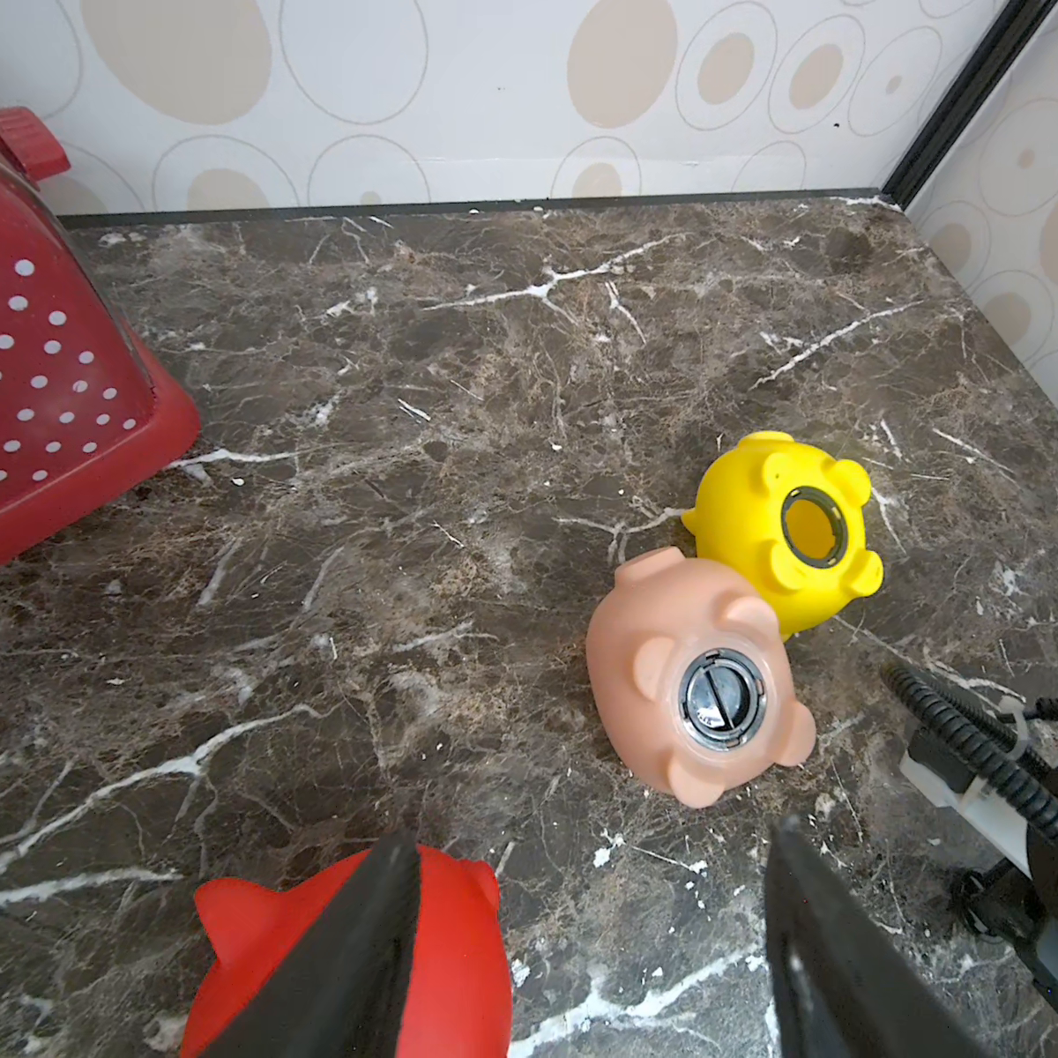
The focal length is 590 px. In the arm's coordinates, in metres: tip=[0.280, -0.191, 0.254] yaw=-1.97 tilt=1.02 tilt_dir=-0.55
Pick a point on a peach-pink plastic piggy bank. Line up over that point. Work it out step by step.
Peach-pink plastic piggy bank: at (700, 711)
Spot straight below the gripper: (486, 889)
Error right in the picture ≈ 0.092 m
Error up in the picture ≈ 0.068 m
Picture right, in the arm's axes = (cos(yaw), sin(yaw)) = (cos(-1.97), sin(-1.97)) = (-0.389, -0.921)
Picture up, in the arm's axes = (-sin(yaw), cos(yaw)) = (0.921, -0.389)
Move = error right * picture right + error up * picture up = 0.092 * (-0.389, -0.921) + 0.068 * (0.921, -0.389) = (0.027, -0.111) m
New position = tip + move = (0.280, -0.191) + (0.027, -0.111) = (0.307, -0.302) m
Length of the move = sqrt(0.027^2 + (-0.111)^2) = 0.114 m
Lined up before the move (within 0.02 m)? 0.114 >= 0.02, so no
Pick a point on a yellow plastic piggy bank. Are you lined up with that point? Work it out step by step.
Yellow plastic piggy bank: at (777, 516)
Spot straight below the gripper: (486, 889)
Error right in the picture ≈ 0.145 m
Error up in the picture ≈ 0.171 m
Picture right, in the arm's axes = (cos(yaw), sin(yaw)) = (cos(-1.97), sin(-1.97)) = (-0.389, -0.921)
Picture up, in the arm's axes = (-sin(yaw), cos(yaw)) = (0.921, -0.389)
Move = error right * picture right + error up * picture up = 0.145 * (-0.389, -0.921) + 0.171 * (0.921, -0.389) = (0.101, -0.200) m
New position = tip + move = (0.280, -0.191) + (0.101, -0.200) = (0.381, -0.391) m
Length of the move = sqrt(0.101^2 + (-0.200)^2) = 0.224 m
Lined up (within 0.02 m)? 0.224 >= 0.02, so no
